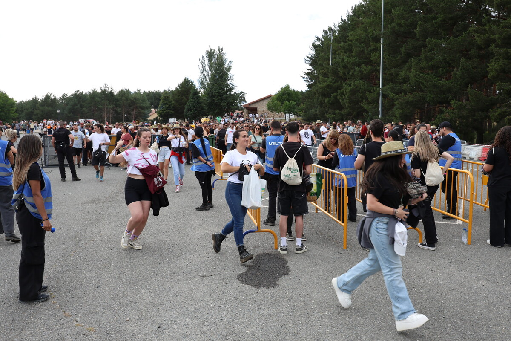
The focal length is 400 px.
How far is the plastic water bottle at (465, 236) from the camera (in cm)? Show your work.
Edge pixels: (464, 228), (464, 243)
Actual span: about 23.8 cm
Span in the image = 243 - 228 = 15 px
Distance = focal length * actual span / span in the image = 400 * 23.8 / 15 = 634.7 cm
